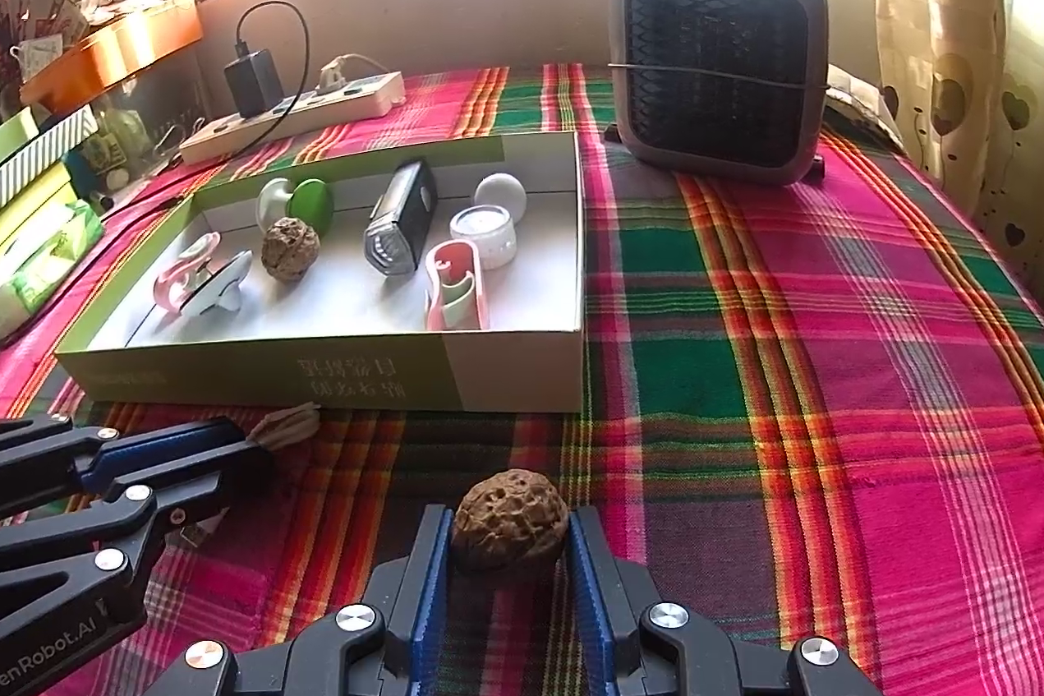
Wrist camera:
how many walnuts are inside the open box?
there's one walnut in the box.
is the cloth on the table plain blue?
no, it's a colorful plaid
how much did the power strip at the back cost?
i can't tell its price from a photo.
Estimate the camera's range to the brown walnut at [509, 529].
Roughly 0.106 m from the viewpoint.
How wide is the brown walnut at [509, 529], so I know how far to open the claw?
Just about 0.026 m.
